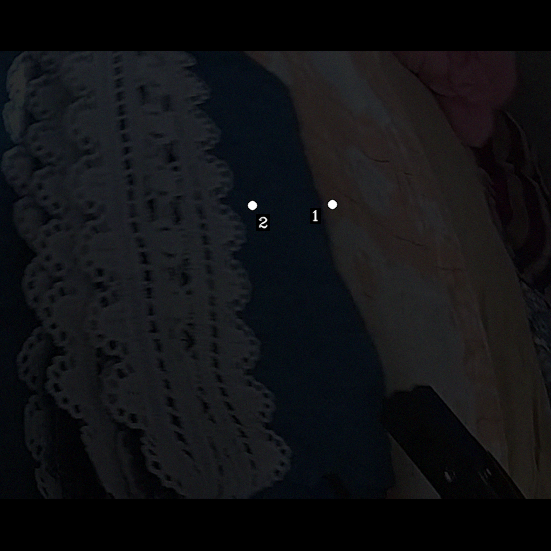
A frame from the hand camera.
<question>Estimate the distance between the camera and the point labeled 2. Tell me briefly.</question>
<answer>Somewhere near 21.2 centimeters.</answer>
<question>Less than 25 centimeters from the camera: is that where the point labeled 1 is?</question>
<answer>no</answer>
